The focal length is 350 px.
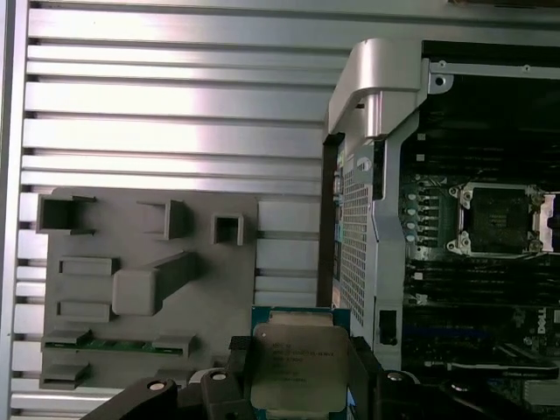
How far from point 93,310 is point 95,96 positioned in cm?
22.5

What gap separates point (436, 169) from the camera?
0.348 m

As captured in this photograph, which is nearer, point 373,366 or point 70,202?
point 373,366

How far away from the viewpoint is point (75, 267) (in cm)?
35.3

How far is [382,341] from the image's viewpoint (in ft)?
0.652

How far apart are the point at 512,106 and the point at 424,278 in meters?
0.172

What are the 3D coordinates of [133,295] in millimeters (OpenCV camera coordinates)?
(-93, 53, 223)

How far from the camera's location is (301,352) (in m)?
0.152

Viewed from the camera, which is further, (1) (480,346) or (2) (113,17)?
(2) (113,17)

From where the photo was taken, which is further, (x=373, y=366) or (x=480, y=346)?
(x=480, y=346)

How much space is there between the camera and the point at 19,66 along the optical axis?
1.215 ft

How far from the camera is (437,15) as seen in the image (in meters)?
0.374

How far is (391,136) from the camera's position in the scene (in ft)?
0.706

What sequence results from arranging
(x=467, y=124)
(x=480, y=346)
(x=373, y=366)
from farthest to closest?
(x=467, y=124) → (x=480, y=346) → (x=373, y=366)

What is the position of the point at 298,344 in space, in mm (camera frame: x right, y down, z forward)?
(9, 58, 153)

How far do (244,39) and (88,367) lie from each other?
1.261 ft

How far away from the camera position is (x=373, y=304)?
0.202m

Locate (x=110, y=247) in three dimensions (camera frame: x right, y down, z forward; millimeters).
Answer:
(-176, 35, 362)

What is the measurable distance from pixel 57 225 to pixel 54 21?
223 mm

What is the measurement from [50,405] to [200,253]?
229 mm

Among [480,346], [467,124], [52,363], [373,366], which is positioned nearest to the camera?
[373,366]

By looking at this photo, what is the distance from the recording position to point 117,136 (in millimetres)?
370

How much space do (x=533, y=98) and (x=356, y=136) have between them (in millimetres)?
125
